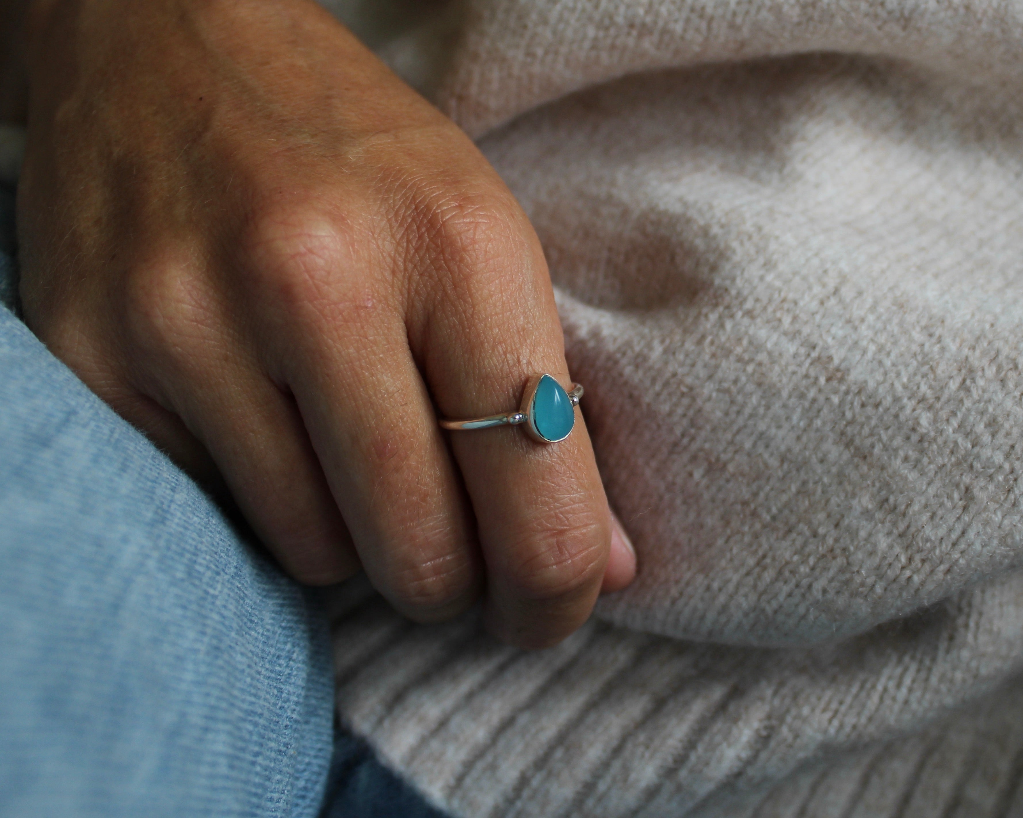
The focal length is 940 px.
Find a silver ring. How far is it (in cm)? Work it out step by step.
Location: (534, 411)
Endpoints: (444, 427), (578, 402)
Apparent size = √((578 - 444)² + (427 - 402)²) = 136 px
Real size ≈ 1.9 cm
Distance = focal length × real size / apparent size = 940 × 1.9 / 136 = 13.1 cm
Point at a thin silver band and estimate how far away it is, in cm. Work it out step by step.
Location: (503, 416)
Endpoints: (444, 427), (581, 396)
Apparent size = √((581 - 444)² + (427 - 396)²) = 140 px
Real size ≈ 1.9 cm
Distance = focal length × real size / apparent size = 940 × 1.9 / 140 = 12.8 cm
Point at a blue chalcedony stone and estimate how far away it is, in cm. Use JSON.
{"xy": [551, 410], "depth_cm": 12.9}
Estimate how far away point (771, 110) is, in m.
0.16
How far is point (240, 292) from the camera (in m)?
0.13
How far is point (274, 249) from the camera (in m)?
0.12
